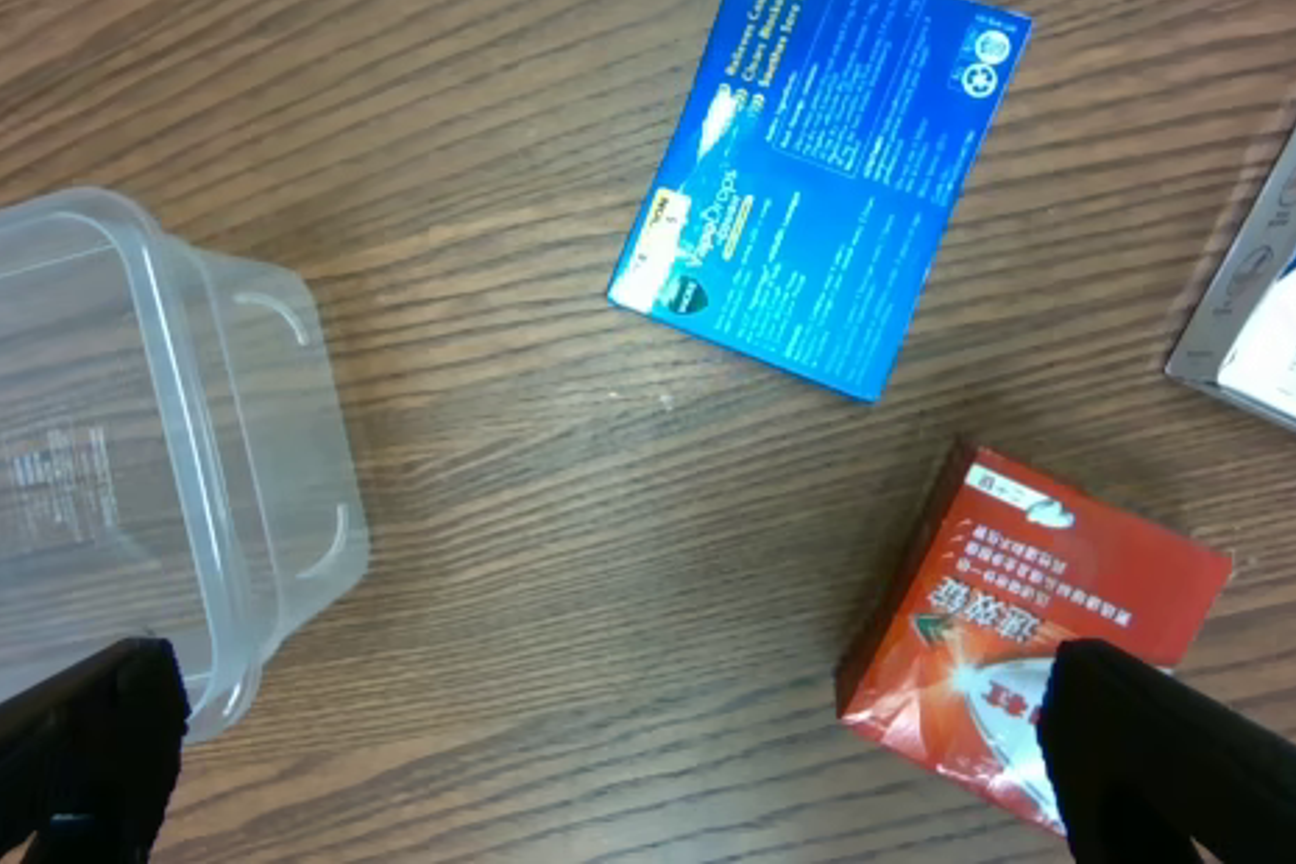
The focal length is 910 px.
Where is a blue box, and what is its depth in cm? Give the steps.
Location: (859, 65)
Opposite edges: (687, 109), (950, 211)
Size in pixels = sqrt((950 - 687)**2 + (211 - 109)**2) = 282 px
Physical size ~ 7.7 cm
Depth = focal length * physical size / size in pixels = 910 * 7.7 / 282 = 24.8 cm
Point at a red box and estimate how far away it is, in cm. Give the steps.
Location: (1049, 569)
Opposite edges: (952, 779), (1097, 502)
Size in pixels = sqrt((1097 - 952)**2 + (779 - 502)**2) = 313 px
Physical size ~ 8.5 cm
Depth = focal length * physical size / size in pixels = 910 * 8.5 / 313 = 24.7 cm
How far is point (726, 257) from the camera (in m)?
0.254
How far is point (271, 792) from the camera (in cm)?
31.5
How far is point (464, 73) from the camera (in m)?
0.297
